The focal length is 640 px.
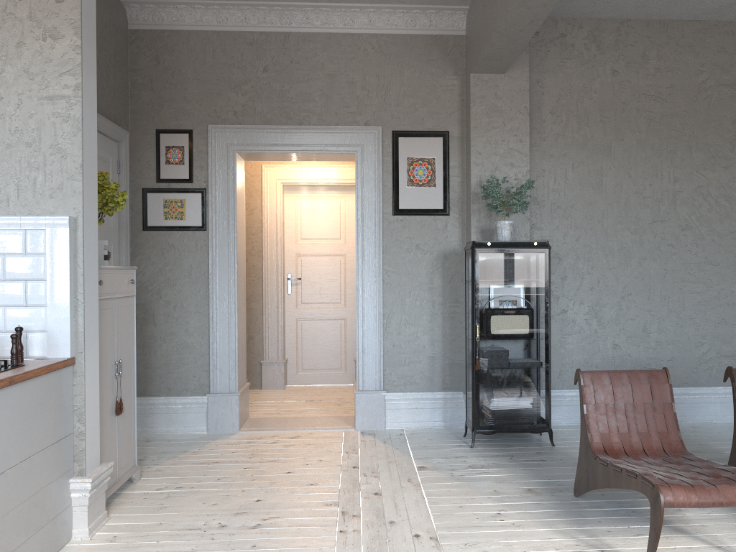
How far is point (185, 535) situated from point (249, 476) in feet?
2.84

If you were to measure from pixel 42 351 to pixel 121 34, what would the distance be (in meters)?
2.87

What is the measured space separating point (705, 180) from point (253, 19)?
152 inches

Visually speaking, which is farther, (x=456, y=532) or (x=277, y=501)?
(x=277, y=501)

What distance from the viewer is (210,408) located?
4947 millimetres

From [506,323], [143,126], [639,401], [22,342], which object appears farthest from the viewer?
[143,126]

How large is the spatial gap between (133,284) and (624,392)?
288 centimetres

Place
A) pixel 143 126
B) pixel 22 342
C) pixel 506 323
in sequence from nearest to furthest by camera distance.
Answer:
pixel 22 342
pixel 506 323
pixel 143 126

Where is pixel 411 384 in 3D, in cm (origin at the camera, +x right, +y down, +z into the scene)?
(13, 87, 509)

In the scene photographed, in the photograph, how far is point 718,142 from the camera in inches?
206

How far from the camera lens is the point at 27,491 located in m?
2.58

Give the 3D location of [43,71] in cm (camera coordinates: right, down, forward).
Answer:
(-165, -96, 299)

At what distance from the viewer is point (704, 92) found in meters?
5.23

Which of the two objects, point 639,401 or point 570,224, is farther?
point 570,224

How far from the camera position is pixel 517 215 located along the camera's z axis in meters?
4.94

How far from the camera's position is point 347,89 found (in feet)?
16.5

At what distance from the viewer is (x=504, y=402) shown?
14.8ft

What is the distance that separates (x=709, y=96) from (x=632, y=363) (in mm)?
2282

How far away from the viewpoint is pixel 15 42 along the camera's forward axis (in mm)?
2981

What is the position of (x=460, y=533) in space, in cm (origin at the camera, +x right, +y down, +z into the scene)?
(31, 123, 303)

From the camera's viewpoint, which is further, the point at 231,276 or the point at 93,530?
the point at 231,276

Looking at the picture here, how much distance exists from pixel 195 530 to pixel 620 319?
3623 mm

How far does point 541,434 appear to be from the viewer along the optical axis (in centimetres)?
484
